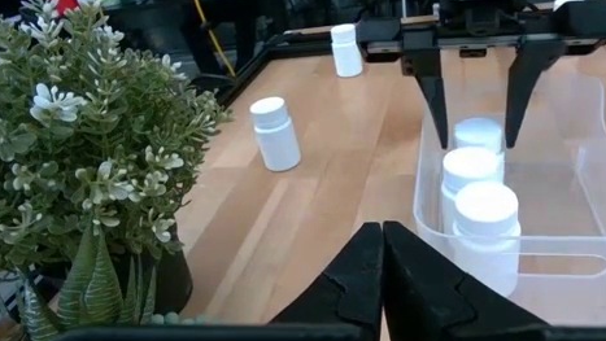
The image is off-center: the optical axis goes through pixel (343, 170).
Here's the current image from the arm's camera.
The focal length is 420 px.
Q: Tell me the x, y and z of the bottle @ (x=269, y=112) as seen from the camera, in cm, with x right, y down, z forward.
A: (-7.5, -5.9, 42.7)
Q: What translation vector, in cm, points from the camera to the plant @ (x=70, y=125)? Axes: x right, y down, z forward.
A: (-13.2, -2.2, 20.1)
